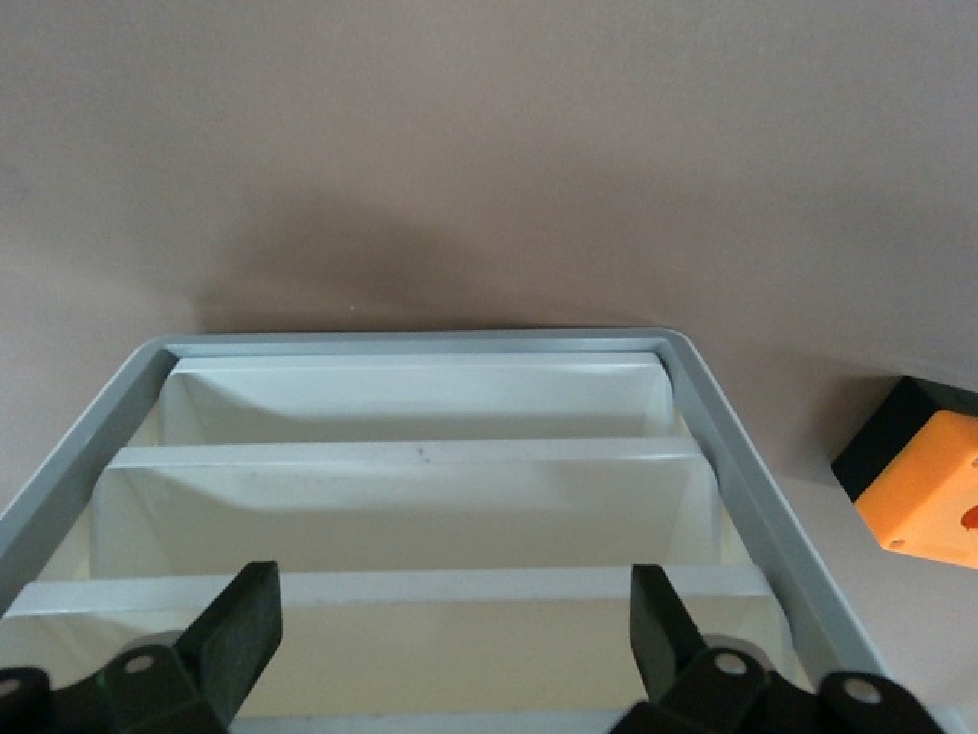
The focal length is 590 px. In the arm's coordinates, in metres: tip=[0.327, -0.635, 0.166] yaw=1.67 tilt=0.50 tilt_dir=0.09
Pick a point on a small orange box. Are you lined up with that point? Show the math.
Small orange box: pixel (919, 508)
Where the gripper would land: (473, 305)
Gap right in the picture ≈ 0.235 m
Gap up in the picture ≈ -0.092 m
Picture right, in the arm's axes = (cos(yaw), sin(yaw)) = (cos(1.67), sin(1.67)) = (-0.099, 0.995)
Picture up, in the arm's axes = (-sin(yaw), cos(yaw)) = (-0.995, -0.099)
Move = gap right × picture right + gap up × picture up = 0.235 × (-0.099, 0.995) + (-0.092) × (-0.995, -0.099) = (0.068, 0.243) m
Target = tip + move = (0.327, -0.635) + (0.068, 0.243) = (0.395, -0.392) m
Distance to move = √(0.068² + 0.243²) = 0.252 m
Lined up (within 0.02 m)? 0.252 ≥ 0.02, so no
